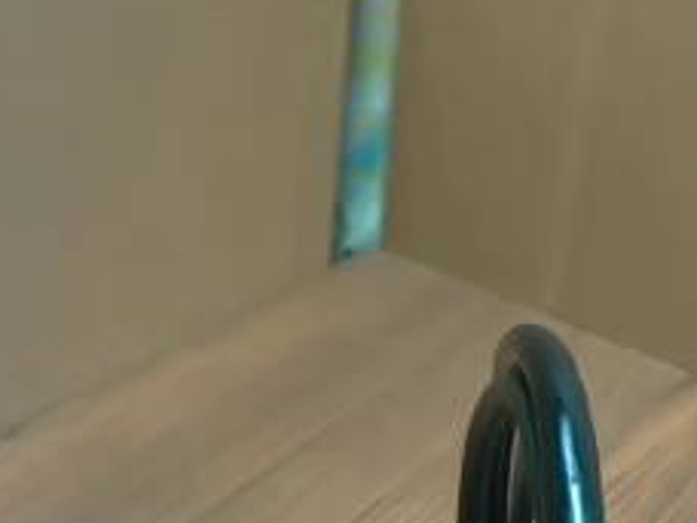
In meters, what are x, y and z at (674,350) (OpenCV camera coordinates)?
(0.310, 0.085, 0.918)

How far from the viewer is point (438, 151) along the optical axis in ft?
3.352

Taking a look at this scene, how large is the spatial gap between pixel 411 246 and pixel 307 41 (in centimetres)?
26.3

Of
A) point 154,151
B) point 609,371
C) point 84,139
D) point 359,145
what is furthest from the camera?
point 359,145

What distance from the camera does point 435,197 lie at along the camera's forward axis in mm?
1045

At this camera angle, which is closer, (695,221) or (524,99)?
(695,221)

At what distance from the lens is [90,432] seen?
31.78 inches

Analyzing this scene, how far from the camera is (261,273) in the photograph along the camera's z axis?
0.975 meters

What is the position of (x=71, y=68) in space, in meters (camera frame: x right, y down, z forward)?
(-0.179, -0.129, 0.745)

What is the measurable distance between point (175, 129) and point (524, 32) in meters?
0.319

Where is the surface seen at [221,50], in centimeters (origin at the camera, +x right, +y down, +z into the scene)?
(-9.4, -16.6, 84.5)

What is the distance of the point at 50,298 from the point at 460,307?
38.2 centimetres

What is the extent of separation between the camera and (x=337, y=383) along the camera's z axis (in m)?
0.877

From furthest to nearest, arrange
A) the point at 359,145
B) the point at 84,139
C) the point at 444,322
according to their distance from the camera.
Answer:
the point at 359,145 → the point at 444,322 → the point at 84,139

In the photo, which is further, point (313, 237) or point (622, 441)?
point (313, 237)

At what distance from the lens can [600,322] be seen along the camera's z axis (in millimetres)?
963

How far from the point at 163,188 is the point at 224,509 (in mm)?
263

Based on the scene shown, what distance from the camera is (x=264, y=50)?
88.2 centimetres

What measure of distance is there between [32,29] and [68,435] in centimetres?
29.3

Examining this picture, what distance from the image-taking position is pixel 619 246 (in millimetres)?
922

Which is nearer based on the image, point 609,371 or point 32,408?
point 32,408

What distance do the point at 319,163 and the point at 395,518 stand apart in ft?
1.278

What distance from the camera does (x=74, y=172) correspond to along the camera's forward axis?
77.6 centimetres
